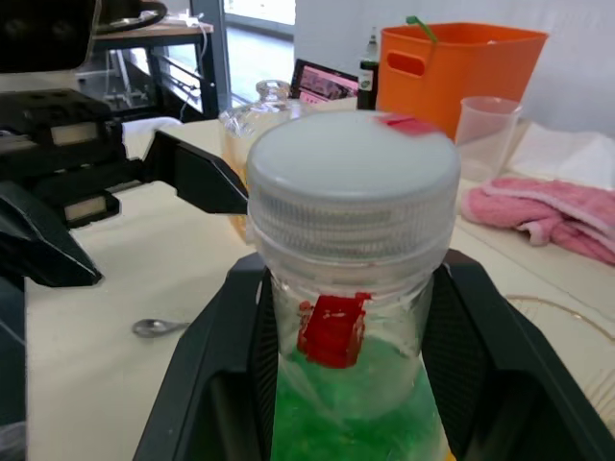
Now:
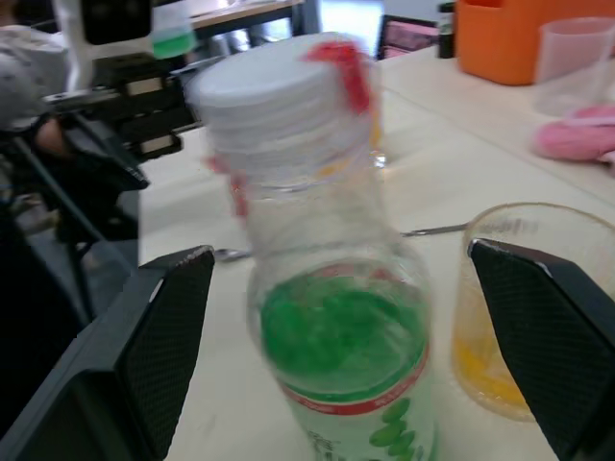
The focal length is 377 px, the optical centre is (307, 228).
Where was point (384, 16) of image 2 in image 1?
[298, 60]
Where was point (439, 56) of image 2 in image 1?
[358, 107]
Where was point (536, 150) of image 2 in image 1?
[465, 215]
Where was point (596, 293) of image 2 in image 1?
on the gripper
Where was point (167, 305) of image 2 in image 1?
on the gripper
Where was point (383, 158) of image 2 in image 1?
hidden
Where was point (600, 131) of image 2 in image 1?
[519, 203]
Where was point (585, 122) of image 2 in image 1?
[506, 193]
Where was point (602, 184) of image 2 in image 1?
[523, 252]
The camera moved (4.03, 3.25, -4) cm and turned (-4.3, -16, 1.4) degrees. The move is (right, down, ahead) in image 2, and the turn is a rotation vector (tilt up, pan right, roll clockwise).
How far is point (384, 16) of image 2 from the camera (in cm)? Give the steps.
In image 1: (298, 60)
Lens distortion: small
Without the rotation = (298, 60) rotated by (4.3, 16, -1.4) degrees = (402, 17)
Shift in x = 402 − 384 = 18 px
Pixels from centre = 402 − 307 = 95 px
Depth = (focal length × move right − pixels from centre × move ahead) / shift = (377 × 4.03 − 95 × (-4)) / 18 = (1519.31 − (-380)) / 18 = 1899.31 / 18 = 105.5 cm
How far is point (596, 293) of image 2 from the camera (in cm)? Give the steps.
In image 1: it moves with the camera, so can't triangulate
Depth by eye ≈ 6.7 cm
